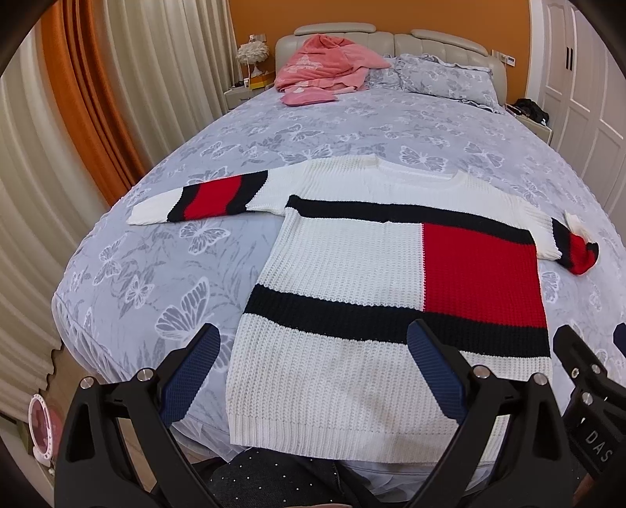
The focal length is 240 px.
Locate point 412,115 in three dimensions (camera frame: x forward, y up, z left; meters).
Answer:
(0.771, 0.547, -0.395)

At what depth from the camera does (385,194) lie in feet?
1.400

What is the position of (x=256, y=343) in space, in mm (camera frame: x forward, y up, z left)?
(267, -105, 66)

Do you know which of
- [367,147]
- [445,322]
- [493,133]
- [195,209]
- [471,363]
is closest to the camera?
[471,363]

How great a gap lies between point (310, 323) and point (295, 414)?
0.109 metres

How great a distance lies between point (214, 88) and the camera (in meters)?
1.528

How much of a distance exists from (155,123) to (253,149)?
110.3 centimetres

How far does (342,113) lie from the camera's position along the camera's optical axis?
808 millimetres

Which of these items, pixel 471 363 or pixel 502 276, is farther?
pixel 502 276

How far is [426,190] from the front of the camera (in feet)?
1.407

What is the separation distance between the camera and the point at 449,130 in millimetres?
668

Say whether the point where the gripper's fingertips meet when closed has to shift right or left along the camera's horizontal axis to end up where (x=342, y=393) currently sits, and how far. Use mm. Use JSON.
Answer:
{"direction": "right", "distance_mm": 32}

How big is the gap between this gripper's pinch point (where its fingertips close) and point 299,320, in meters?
0.156

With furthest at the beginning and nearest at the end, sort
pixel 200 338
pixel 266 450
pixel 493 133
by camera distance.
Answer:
1. pixel 493 133
2. pixel 266 450
3. pixel 200 338

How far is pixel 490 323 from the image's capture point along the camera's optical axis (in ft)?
0.777

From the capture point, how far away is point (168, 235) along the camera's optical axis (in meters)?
0.414

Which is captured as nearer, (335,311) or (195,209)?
(335,311)

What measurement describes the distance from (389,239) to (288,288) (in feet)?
0.542

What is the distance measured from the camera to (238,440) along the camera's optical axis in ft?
0.613

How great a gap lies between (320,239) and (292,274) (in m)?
0.073

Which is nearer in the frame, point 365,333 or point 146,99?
point 365,333

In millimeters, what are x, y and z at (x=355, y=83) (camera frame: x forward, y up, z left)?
(1079, 952, -242)

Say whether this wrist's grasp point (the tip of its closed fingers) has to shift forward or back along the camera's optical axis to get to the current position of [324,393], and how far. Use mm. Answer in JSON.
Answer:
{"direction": "forward", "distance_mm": 93}

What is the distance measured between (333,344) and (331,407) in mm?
73

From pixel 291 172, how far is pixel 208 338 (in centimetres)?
44.4

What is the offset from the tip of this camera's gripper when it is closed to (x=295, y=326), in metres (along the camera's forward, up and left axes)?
(0.144, -0.050, 0.019)

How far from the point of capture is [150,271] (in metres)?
0.358
